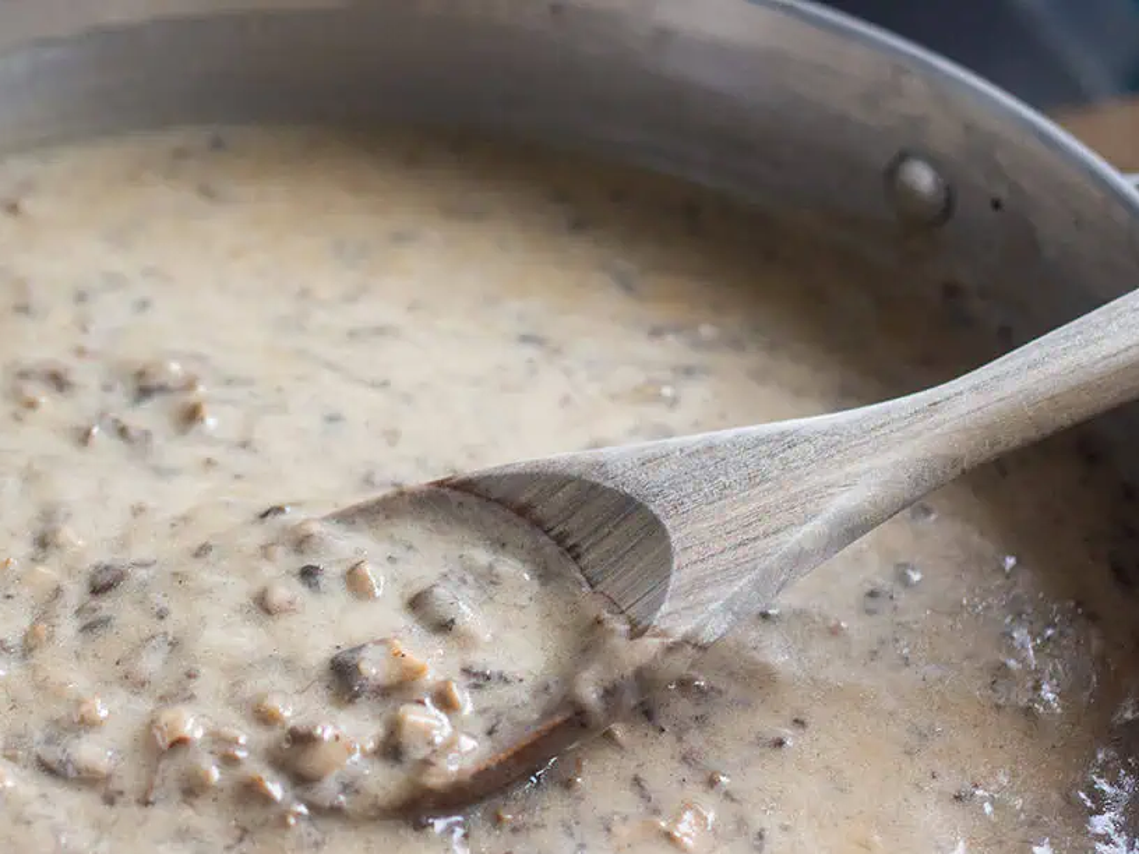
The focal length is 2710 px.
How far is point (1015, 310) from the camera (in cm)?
50.2
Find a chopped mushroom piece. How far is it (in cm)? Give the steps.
Pixel: (374, 669)
Edge pixels: (332, 674), (425, 662)
Size in the image = √((425 - 332)² + (674 - 662)²) = 94 px
Real size ≈ 1.4 cm
Depth = focal length × real size / size in the image = 2710 × 1.4 / 94 = 40.4 cm
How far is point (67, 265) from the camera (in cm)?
50.2
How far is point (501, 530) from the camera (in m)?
0.433
